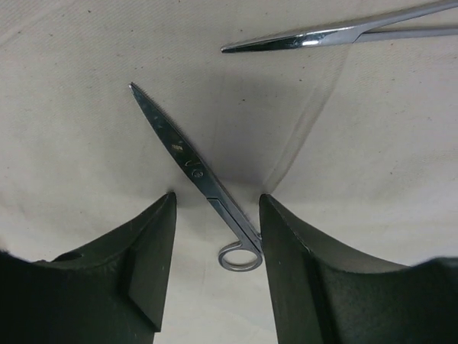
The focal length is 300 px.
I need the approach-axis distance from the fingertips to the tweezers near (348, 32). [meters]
0.013 metres.
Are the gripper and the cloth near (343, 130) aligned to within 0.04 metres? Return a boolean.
False
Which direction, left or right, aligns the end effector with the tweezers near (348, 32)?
Right.
